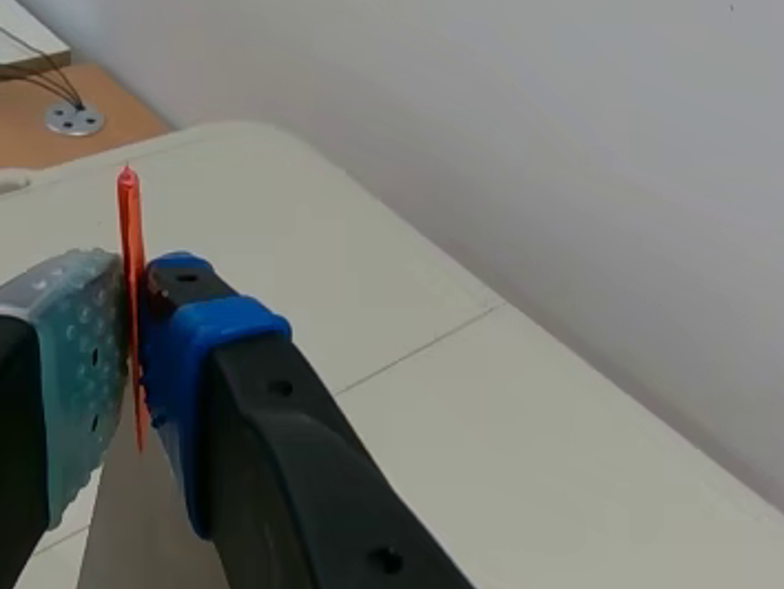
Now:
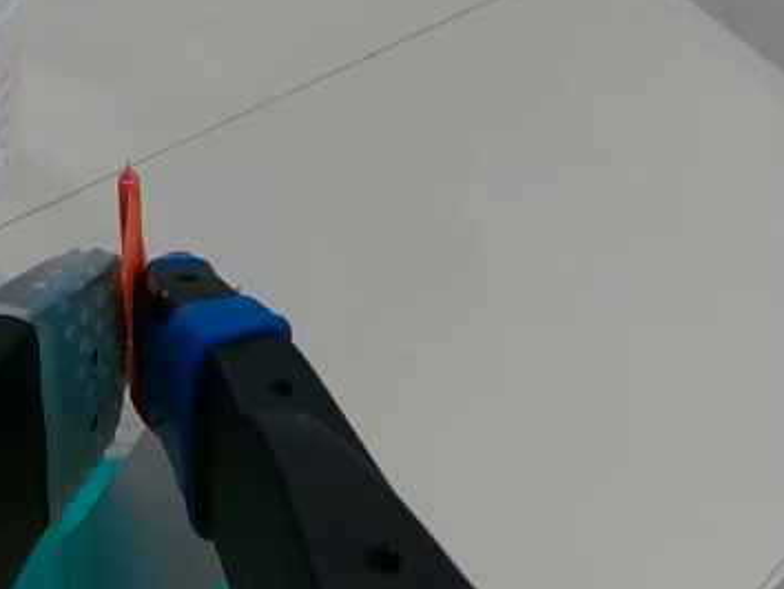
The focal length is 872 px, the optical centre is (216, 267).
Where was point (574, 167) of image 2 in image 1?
[473, 507]
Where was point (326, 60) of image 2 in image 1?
hidden
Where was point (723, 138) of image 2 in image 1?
[602, 475]
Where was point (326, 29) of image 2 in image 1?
hidden
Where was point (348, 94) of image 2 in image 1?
hidden
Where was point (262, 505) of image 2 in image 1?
on the gripper
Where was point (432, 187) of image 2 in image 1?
hidden
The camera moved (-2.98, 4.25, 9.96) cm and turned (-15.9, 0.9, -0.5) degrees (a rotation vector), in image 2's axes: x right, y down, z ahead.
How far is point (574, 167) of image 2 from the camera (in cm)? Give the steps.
Match in image 1: (473, 507)
Lens distortion: small
With the camera's turn undone = (473, 507) rotated by (15.9, -0.9, 0.5) degrees = (448, 261)
Parallax in x = 448 - 574 = -126 px
Pixels from centre = 448 - 216 = 232 px
Depth = (focal length * move right - pixels from centre * move ahead) / parallax = (872 * (-2.98) - 232 * 9.96) / (-126) = (-2598.56 - 2310.72) / (-126) = -4909.28 / (-126) = 39.0 cm
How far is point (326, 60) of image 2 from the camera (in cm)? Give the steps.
Match in image 1: hidden, so can't triangulate
Depth by eye ≈ 39.7 cm
